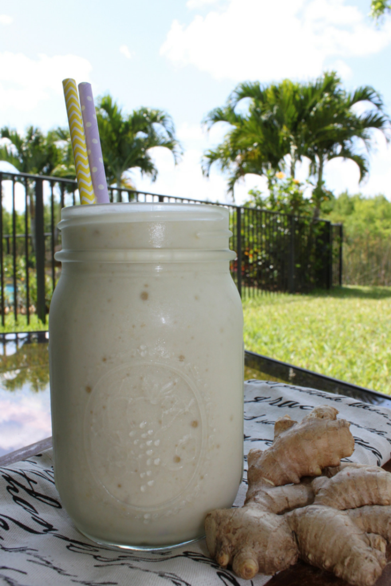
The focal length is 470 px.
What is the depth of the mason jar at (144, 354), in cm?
17.8
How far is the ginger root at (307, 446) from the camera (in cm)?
19.1
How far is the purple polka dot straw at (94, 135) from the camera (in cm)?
21.0
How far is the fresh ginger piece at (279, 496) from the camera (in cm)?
18.3
